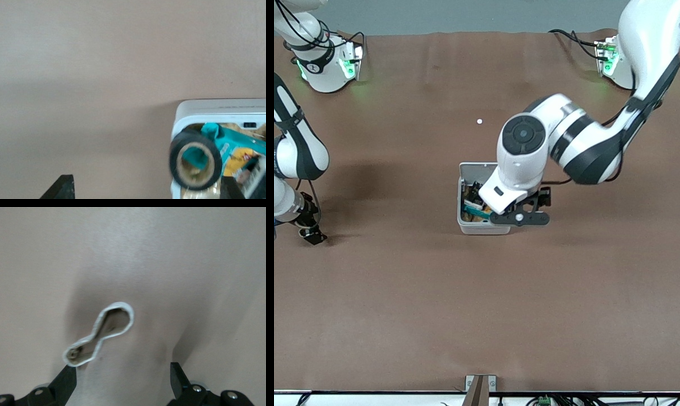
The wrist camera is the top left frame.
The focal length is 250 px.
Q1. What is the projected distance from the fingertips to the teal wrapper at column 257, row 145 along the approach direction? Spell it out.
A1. Three inches

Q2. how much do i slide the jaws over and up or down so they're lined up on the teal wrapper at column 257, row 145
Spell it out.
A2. Right: four inches, then up: zero inches

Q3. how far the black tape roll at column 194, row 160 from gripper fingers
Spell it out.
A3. Three inches

